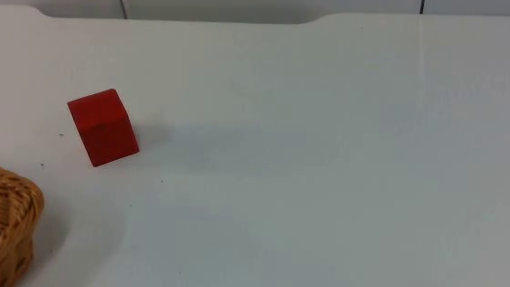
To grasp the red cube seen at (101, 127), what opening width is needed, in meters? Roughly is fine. 0.05 meters
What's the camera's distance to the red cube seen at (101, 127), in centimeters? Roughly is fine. 53 centimeters
